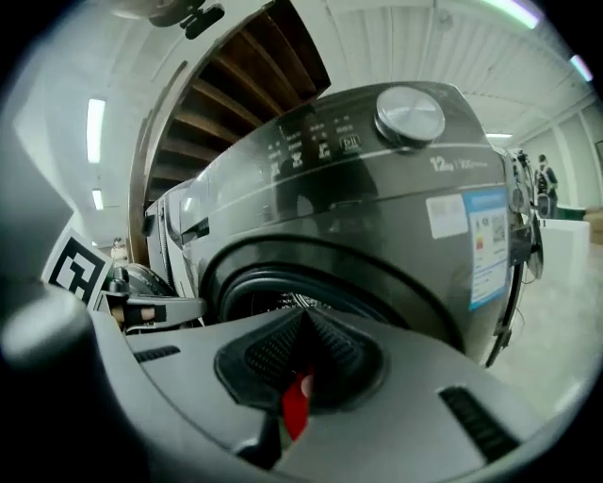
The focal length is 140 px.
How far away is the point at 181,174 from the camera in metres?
1.09

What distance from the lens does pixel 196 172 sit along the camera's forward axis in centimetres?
125.2

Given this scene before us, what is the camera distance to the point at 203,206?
0.729ft

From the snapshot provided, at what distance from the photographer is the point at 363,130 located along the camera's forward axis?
0.364ft

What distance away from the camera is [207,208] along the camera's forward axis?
8.49 inches

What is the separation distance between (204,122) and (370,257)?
1633 mm

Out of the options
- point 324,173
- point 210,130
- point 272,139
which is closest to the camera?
point 324,173

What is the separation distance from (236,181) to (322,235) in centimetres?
14.3

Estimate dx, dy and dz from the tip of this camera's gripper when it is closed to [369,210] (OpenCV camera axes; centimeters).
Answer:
(6.1, -7.7, 0.7)

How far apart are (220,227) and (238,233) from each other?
47 mm

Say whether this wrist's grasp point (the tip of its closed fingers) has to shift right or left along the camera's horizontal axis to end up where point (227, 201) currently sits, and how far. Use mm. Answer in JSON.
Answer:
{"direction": "left", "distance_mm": 110}

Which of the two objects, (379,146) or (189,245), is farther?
(189,245)

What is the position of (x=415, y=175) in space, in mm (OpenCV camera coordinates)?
(91, -52, 95)

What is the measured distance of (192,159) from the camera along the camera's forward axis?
1074 mm

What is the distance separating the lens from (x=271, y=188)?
154 millimetres

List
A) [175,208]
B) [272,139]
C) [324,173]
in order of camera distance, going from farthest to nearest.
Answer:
1. [175,208]
2. [272,139]
3. [324,173]

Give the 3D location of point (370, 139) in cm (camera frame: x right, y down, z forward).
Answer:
(5.9, -9.2, 10.9)

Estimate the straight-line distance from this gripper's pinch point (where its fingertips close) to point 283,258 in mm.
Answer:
59

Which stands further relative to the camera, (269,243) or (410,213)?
(269,243)

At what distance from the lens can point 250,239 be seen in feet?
0.56

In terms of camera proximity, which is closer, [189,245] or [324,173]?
[324,173]

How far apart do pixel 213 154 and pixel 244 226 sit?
1.65 metres

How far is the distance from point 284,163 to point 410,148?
12.6 cm

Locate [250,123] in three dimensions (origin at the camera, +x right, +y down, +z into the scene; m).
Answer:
(-0.586, -1.196, 1.173)

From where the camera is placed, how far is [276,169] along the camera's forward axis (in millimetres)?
150

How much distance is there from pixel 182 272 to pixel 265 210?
621 mm
